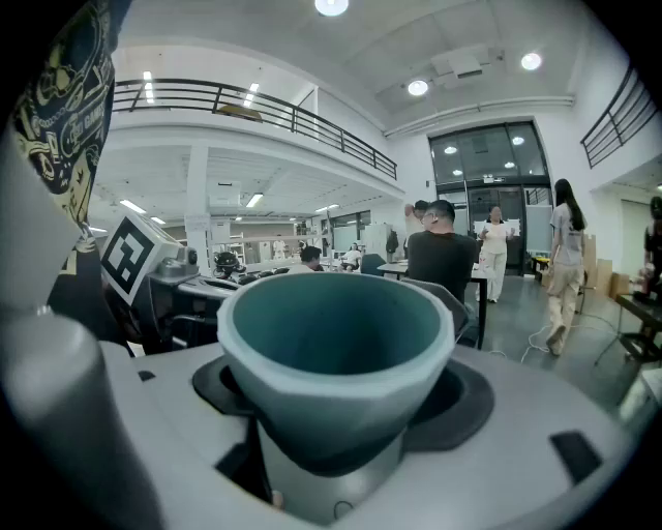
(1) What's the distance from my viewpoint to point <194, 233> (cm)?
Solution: 158.1 cm
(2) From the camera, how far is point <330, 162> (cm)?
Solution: 264.8 cm
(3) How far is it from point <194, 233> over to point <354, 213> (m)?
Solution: 5.721 m
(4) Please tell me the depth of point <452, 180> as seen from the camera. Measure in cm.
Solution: 380.5 cm
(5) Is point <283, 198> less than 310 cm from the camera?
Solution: no
